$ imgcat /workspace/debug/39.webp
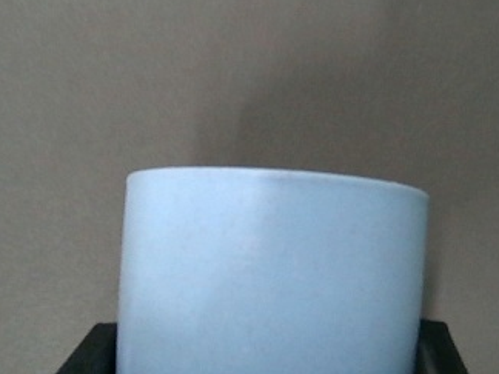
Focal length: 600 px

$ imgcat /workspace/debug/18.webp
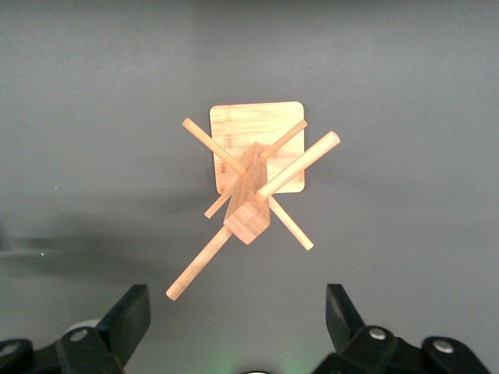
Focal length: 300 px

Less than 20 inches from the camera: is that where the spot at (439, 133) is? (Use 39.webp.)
yes
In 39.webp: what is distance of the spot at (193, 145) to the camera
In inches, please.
approx. 9.1 inches
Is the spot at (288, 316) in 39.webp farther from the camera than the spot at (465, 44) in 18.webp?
no
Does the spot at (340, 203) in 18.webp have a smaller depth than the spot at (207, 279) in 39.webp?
no
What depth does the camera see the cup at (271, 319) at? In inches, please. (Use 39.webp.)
approx. 4.8 inches
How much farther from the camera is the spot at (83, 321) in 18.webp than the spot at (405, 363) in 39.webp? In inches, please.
20.5 inches
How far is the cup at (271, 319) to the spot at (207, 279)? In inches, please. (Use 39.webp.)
approx. 0.6 inches
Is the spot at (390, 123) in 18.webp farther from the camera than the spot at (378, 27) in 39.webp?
yes
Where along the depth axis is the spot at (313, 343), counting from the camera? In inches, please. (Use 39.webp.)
approx. 4.8 inches
